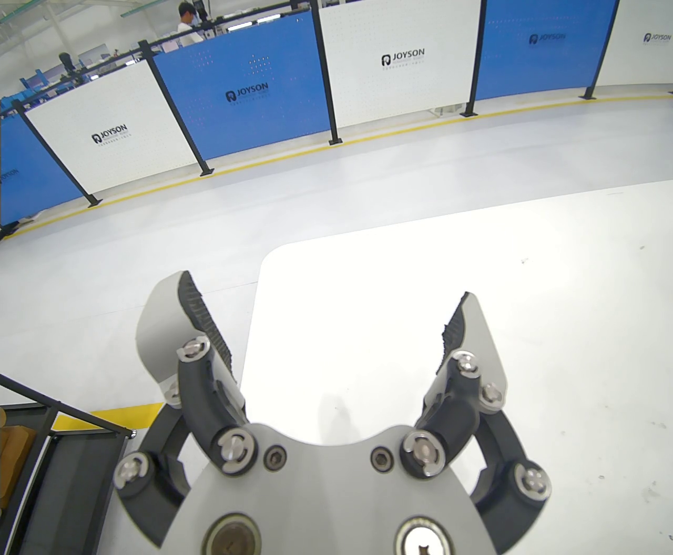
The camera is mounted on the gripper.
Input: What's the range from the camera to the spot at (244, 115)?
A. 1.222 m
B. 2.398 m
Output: B.
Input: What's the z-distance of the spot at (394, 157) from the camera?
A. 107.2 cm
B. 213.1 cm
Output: B.
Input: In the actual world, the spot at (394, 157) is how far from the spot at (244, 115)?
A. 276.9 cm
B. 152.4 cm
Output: B.
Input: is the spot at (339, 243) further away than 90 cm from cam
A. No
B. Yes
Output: A.
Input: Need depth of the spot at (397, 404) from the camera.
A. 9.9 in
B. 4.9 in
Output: A.
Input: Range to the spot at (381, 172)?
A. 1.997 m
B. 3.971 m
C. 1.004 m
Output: A.
